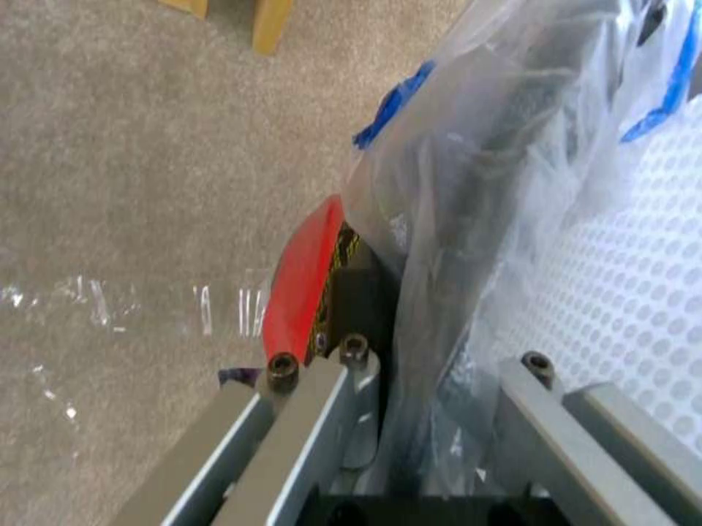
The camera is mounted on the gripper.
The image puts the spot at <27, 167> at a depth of 34.0cm.
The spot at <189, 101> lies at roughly 41.5cm from the camera.
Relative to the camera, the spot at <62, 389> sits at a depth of 34.1cm.
